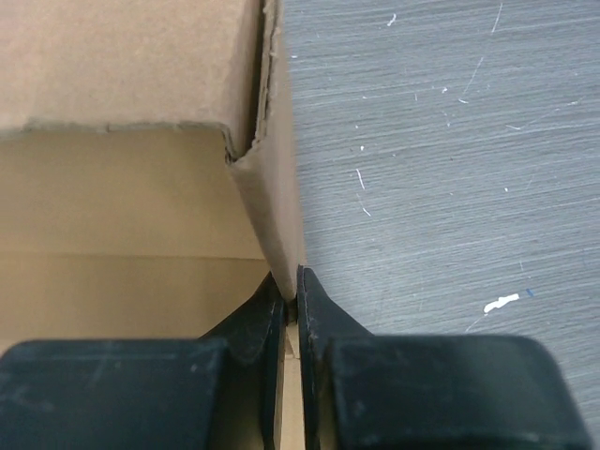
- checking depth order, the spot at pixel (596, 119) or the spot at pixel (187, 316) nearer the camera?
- the spot at pixel (187, 316)
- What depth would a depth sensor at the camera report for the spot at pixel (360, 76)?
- Looks like 11.6 inches.
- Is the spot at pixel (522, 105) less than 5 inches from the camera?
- no
